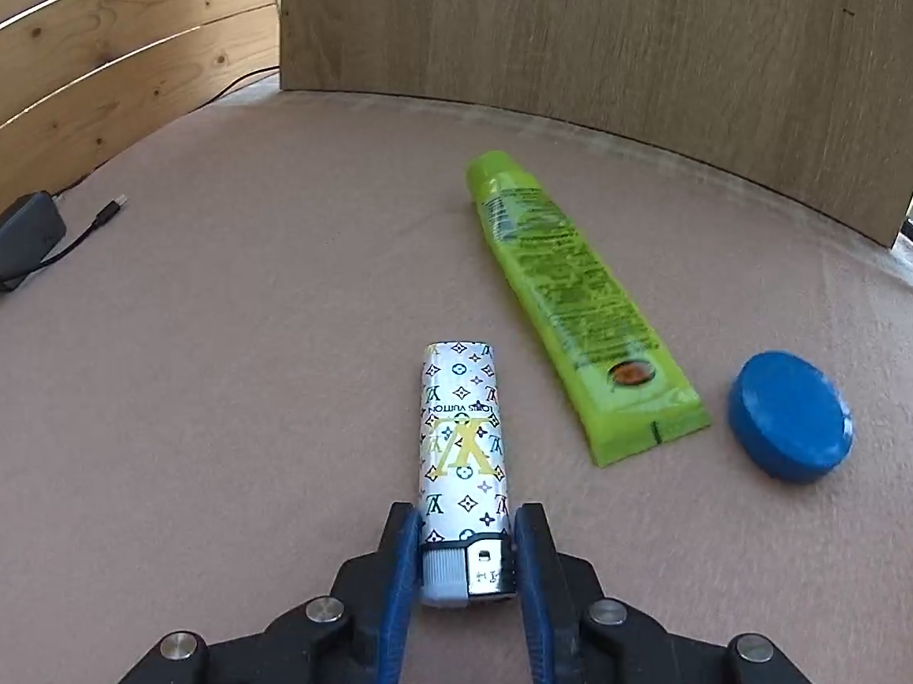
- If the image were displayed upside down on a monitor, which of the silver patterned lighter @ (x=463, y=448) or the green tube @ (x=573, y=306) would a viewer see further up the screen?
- the silver patterned lighter
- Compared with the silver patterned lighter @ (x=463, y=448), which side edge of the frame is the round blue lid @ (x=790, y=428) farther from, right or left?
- left
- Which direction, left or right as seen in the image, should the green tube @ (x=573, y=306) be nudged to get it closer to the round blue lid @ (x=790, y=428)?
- right
